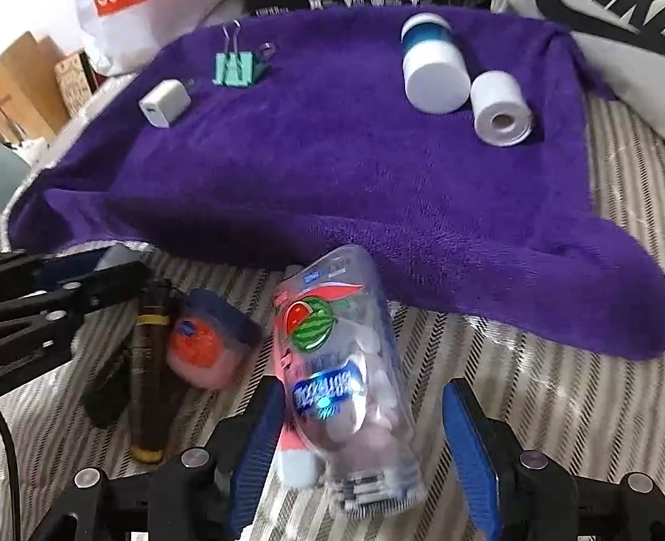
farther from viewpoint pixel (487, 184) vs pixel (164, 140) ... pixel (164, 140)
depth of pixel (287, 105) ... 23 centimetres
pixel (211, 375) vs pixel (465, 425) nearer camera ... pixel (465, 425)
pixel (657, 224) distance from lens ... 13 centimetres
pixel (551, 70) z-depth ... 16 centimetres
